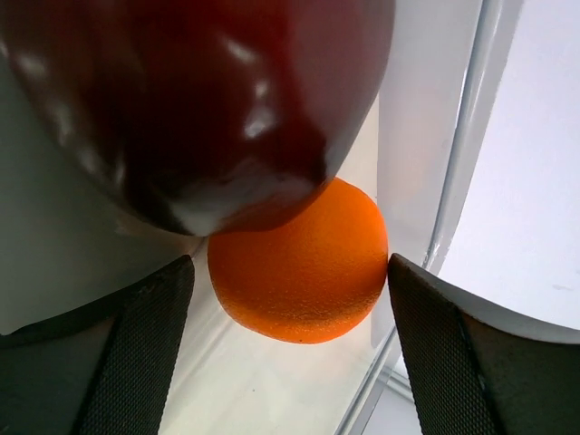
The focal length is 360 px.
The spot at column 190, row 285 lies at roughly 15 cm from the camera.
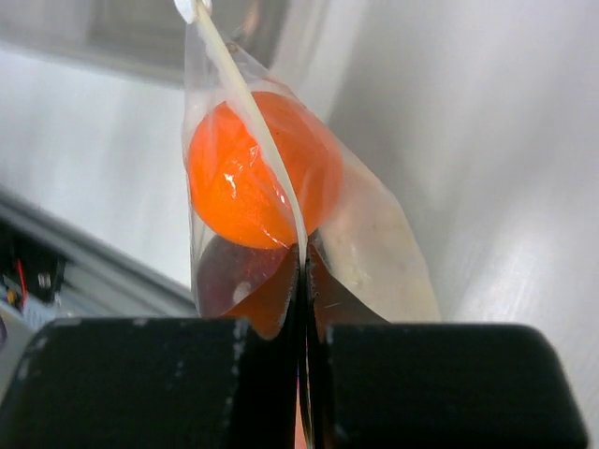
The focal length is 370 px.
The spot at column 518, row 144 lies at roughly 28 cm from the camera.
